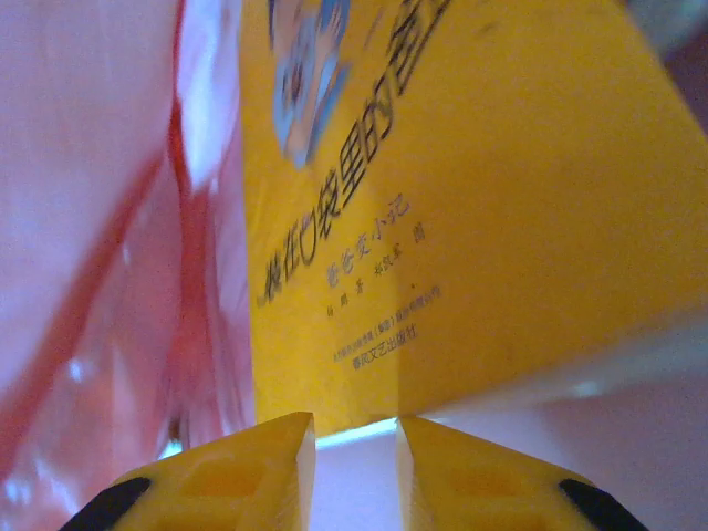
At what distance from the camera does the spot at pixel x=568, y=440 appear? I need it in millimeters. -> 110
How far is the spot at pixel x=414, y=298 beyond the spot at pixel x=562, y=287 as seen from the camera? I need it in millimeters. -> 24
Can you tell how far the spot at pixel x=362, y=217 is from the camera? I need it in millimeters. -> 110
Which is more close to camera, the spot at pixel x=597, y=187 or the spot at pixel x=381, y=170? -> spot at pixel x=597, y=187
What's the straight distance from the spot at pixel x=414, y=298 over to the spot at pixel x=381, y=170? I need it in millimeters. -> 32
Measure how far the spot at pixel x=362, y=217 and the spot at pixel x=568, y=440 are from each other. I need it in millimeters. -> 77
